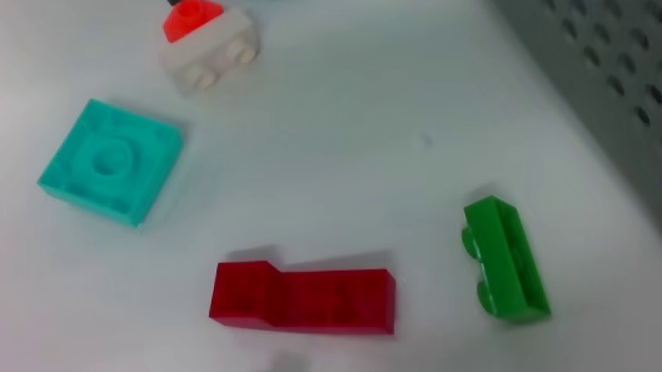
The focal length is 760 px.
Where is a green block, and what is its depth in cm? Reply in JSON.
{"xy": [507, 259], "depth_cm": 20.1}
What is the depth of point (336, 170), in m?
0.23
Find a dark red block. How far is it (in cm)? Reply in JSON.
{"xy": [302, 298], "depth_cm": 20.6}
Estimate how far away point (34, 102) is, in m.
0.26
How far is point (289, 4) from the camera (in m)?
0.27
